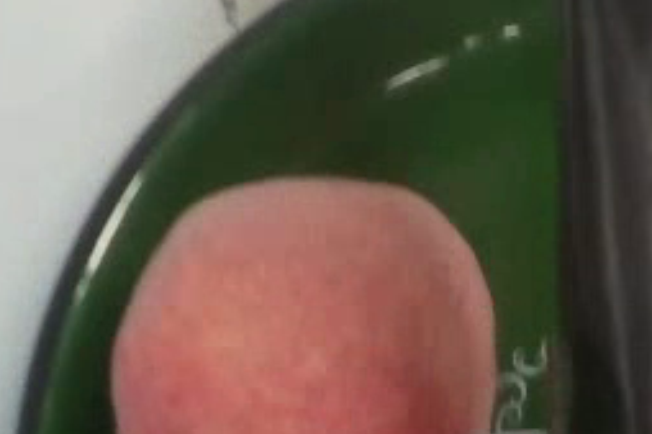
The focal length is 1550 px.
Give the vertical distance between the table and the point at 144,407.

0.064 m

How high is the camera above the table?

0.307 m

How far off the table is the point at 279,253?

0.065 m

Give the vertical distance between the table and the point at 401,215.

0.055 m

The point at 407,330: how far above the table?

0.064 m

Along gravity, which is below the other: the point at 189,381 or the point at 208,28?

the point at 208,28

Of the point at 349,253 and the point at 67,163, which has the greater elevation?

the point at 349,253

